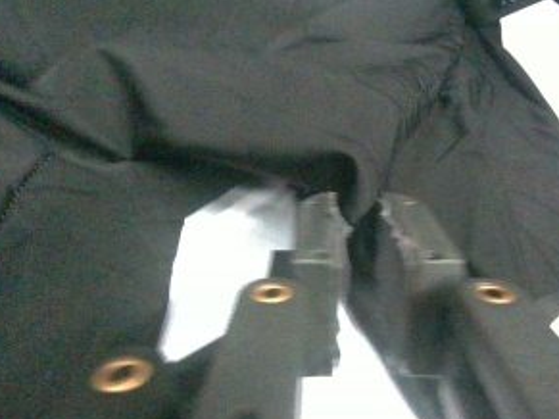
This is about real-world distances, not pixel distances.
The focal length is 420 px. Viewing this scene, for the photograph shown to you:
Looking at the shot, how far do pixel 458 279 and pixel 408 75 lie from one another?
0.139 metres

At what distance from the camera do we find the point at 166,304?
0.110 m

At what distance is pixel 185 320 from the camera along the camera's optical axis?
109 millimetres

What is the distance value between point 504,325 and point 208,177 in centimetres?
10.3

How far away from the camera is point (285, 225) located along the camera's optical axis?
0.456ft

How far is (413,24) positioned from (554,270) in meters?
0.133

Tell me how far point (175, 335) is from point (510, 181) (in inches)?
6.12

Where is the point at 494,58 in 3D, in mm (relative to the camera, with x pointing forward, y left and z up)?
(213, -115, 81)

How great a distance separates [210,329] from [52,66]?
0.100 m

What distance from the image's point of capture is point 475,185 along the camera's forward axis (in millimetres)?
175

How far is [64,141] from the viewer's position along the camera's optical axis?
13.0 cm

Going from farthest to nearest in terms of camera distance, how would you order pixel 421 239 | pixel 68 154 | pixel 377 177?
pixel 377 177, pixel 68 154, pixel 421 239

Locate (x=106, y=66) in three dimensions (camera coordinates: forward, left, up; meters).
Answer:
(0.148, 0.058, 0.048)

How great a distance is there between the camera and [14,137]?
0.406 ft

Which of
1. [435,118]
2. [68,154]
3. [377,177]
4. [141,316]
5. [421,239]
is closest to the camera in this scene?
[421,239]

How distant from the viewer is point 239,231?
0.436 ft

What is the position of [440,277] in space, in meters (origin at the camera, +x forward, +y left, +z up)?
(0.073, -0.029, -0.012)

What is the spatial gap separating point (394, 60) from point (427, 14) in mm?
44

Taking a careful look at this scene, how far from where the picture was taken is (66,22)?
155mm

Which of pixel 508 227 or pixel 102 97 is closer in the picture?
pixel 102 97

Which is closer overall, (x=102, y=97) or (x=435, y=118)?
(x=102, y=97)

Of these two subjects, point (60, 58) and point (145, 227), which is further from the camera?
point (60, 58)

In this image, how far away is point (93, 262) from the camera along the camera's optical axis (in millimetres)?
110
